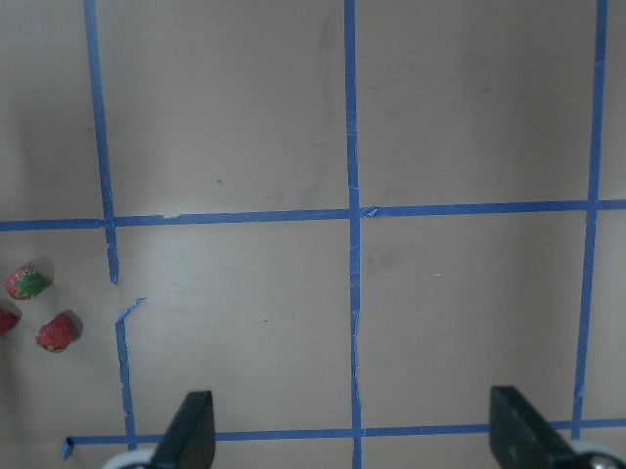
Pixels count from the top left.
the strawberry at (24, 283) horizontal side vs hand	Left
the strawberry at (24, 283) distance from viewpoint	434 mm
